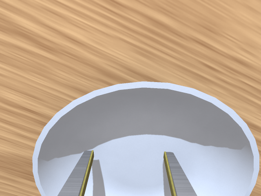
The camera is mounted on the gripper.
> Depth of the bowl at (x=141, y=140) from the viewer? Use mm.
122 millimeters, roughly.
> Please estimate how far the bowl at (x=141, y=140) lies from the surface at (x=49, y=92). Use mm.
My estimate is 66 millimeters.
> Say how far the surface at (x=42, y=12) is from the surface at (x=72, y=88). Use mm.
Close to 43 millimeters.
